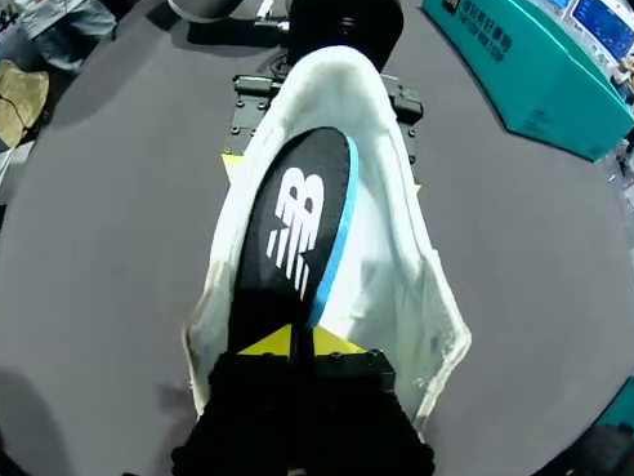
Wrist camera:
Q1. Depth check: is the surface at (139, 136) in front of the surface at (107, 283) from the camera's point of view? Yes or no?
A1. No

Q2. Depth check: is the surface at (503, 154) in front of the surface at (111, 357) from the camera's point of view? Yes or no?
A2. No

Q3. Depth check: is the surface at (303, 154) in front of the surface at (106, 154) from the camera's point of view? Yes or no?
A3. Yes

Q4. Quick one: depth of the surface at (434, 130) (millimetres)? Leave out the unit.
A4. 244

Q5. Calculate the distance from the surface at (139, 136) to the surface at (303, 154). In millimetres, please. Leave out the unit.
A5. 190

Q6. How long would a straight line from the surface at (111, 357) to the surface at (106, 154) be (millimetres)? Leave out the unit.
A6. 185

